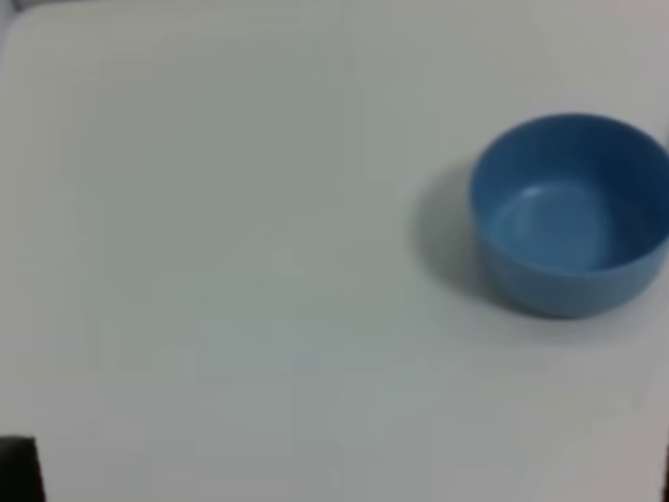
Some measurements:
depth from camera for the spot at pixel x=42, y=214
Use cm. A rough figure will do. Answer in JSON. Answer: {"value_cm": 60}
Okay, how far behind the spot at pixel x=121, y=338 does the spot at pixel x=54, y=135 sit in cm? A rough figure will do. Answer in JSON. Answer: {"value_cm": 12}
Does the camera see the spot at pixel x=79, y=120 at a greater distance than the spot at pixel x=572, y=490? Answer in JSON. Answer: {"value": true}
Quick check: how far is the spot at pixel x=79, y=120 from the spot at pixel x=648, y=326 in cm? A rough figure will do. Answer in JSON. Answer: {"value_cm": 41}
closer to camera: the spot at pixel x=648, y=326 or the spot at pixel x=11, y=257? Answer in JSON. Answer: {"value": "spot at pixel x=648, y=326"}
